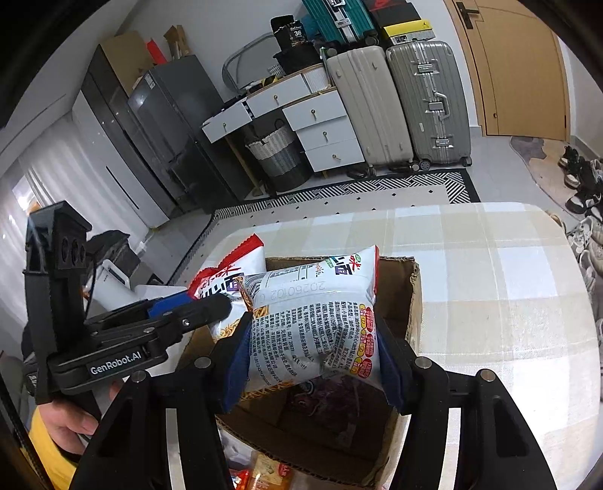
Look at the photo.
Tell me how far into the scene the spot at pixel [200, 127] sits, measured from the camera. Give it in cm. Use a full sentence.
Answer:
The distance from the camera to the spot at pixel [200, 127] is 144.5 centimeters.
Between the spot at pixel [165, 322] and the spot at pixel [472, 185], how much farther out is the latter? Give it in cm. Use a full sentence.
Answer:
The extra depth of the spot at pixel [472, 185] over the spot at pixel [165, 322] is 94.6 centimeters.
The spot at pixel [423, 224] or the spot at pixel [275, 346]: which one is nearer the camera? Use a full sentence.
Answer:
Of the spot at pixel [423, 224] and the spot at pixel [275, 346], nearest the camera position is the spot at pixel [275, 346].
